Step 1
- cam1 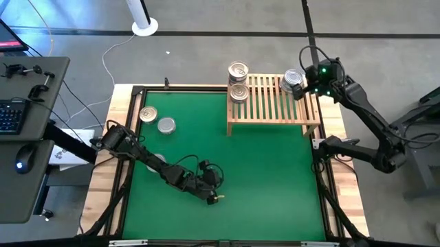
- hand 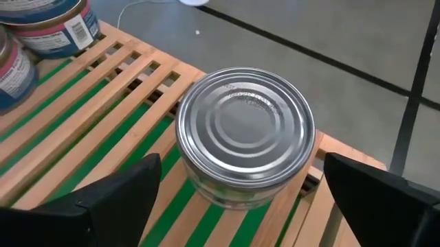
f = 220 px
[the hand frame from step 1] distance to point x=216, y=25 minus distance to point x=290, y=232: 1.63 meters.
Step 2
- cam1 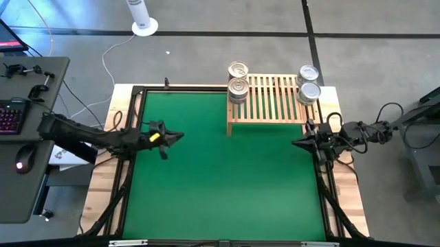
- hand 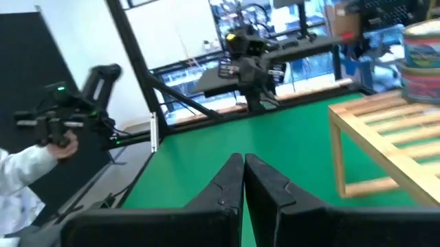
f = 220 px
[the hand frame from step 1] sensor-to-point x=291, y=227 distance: 0.17 meters.
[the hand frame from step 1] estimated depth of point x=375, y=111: 1.41 meters.
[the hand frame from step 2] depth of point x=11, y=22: 1.73 meters.
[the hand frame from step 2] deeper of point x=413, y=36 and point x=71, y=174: Point x=71, y=174.
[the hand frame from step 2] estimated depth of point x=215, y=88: 1.12 meters.
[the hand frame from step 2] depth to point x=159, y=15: 2.66 meters.
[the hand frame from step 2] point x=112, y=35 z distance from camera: 2.44 meters.
